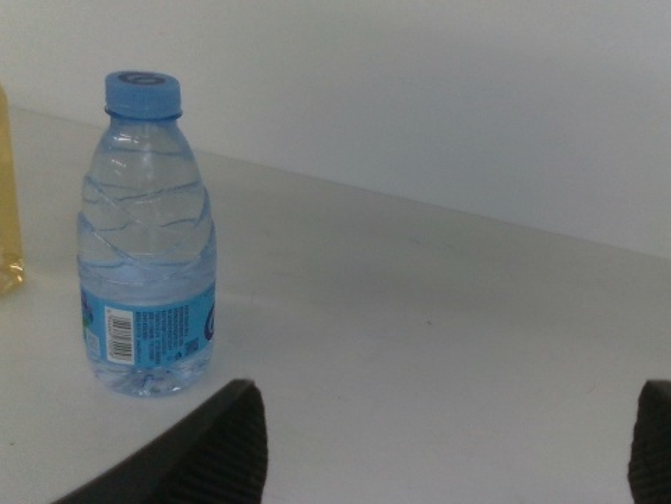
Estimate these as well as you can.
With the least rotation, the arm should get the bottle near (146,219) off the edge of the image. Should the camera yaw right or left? right
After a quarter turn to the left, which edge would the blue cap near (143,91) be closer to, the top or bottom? bottom
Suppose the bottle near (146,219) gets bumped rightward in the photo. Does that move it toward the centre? yes
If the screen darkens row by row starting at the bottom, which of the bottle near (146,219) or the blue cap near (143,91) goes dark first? the bottle
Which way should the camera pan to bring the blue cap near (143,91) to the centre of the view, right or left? left
